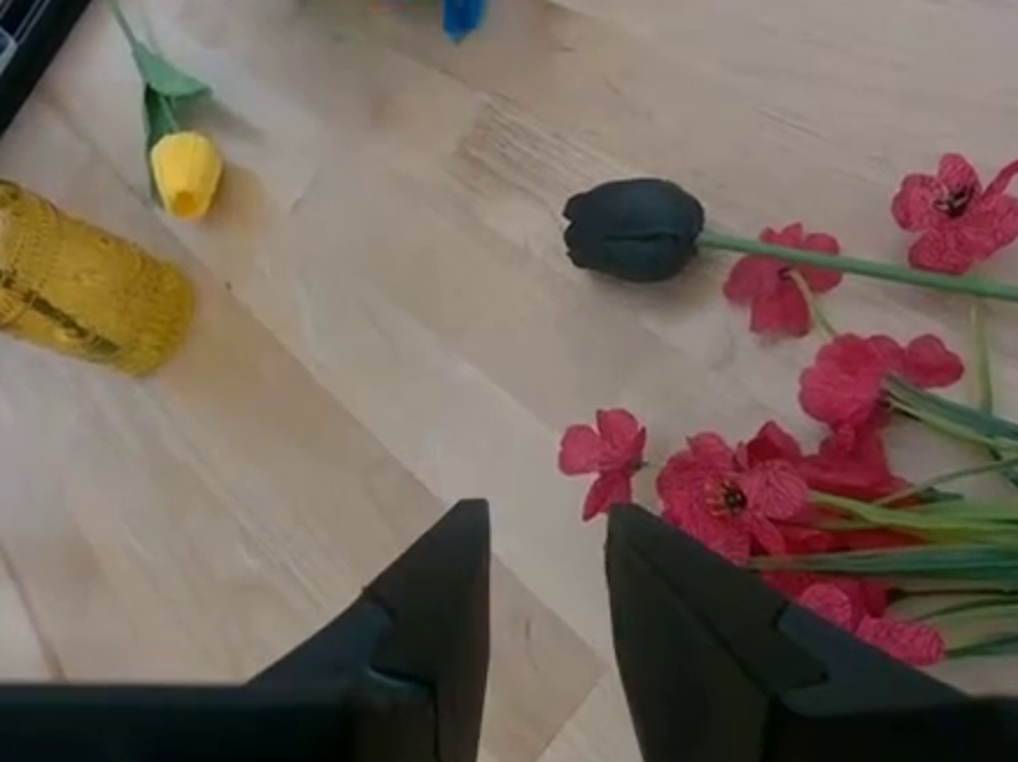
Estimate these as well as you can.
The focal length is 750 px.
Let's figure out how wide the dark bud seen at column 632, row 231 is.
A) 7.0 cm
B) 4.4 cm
B) 4.4 cm

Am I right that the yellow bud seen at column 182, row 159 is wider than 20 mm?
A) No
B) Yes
B) Yes

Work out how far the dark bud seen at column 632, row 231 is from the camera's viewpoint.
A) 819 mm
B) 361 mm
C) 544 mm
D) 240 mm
D) 240 mm

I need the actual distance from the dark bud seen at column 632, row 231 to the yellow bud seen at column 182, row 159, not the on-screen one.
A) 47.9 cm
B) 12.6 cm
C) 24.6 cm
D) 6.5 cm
C) 24.6 cm

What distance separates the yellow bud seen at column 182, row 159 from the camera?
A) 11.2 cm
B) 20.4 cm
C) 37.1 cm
C) 37.1 cm

